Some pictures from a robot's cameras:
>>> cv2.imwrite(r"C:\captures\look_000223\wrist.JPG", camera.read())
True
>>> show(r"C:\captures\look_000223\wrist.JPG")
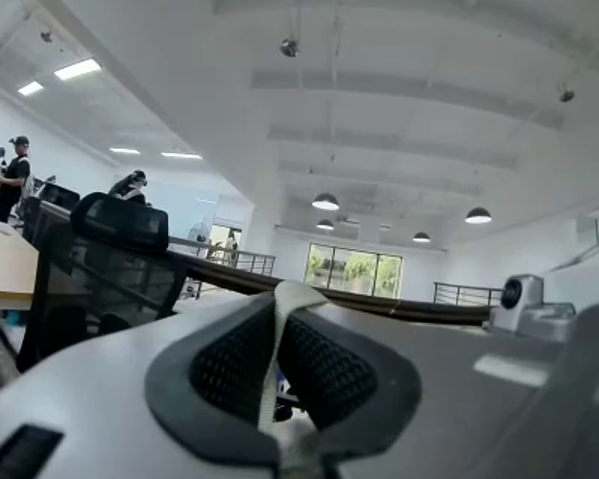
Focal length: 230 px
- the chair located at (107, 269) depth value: 62 centimeters
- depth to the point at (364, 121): 374 centimeters
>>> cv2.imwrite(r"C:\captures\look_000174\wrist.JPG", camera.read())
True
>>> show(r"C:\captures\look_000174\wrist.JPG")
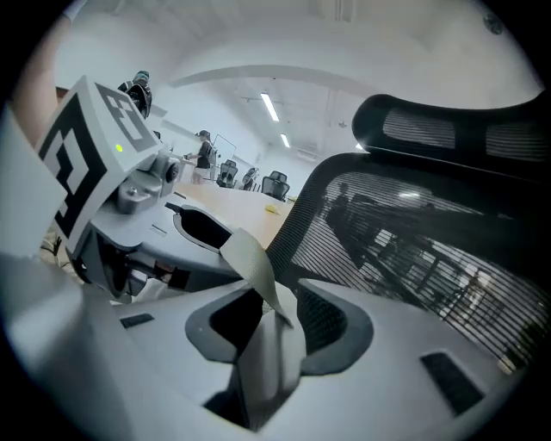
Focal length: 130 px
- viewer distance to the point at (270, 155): 509 centimeters
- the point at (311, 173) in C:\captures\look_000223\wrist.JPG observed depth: 534 centimeters
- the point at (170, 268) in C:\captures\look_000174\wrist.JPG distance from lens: 6 centimeters
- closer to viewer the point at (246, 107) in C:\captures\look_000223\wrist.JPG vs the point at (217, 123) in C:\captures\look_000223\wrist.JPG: The point at (217, 123) in C:\captures\look_000223\wrist.JPG
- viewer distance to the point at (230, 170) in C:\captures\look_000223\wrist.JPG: 351 centimeters
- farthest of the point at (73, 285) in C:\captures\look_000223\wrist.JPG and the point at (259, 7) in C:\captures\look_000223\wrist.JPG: The point at (259, 7) in C:\captures\look_000223\wrist.JPG
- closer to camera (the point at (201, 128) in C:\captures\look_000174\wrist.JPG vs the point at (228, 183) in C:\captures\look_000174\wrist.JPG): The point at (201, 128) in C:\captures\look_000174\wrist.JPG
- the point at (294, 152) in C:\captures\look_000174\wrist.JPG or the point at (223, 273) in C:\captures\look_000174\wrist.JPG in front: The point at (223, 273) in C:\captures\look_000174\wrist.JPG
